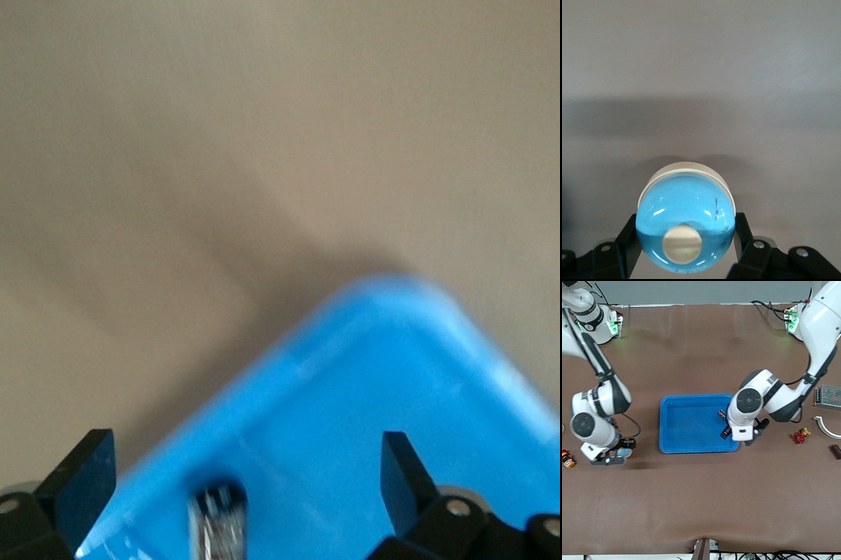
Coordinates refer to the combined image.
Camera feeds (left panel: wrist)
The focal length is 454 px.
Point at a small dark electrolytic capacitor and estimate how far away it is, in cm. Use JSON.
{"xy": [218, 518], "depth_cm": 21.8}
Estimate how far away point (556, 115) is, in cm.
18.6
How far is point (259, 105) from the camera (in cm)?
19.7
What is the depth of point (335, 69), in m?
0.190
